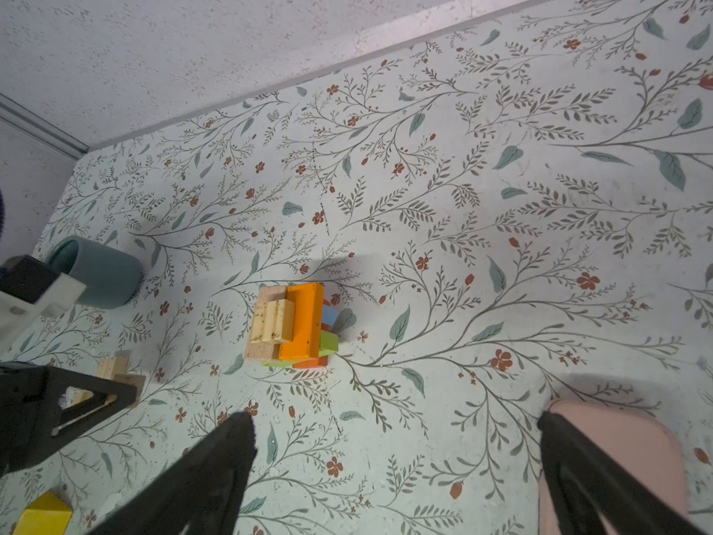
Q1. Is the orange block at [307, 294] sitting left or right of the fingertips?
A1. left

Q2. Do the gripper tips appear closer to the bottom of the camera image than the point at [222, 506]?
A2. no

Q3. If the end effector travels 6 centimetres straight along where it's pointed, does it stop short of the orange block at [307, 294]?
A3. yes

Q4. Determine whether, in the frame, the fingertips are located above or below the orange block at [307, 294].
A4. below

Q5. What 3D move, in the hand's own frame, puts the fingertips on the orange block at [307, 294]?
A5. left by 7.4 centimetres, down by 4.9 centimetres and forward by 15.1 centimetres

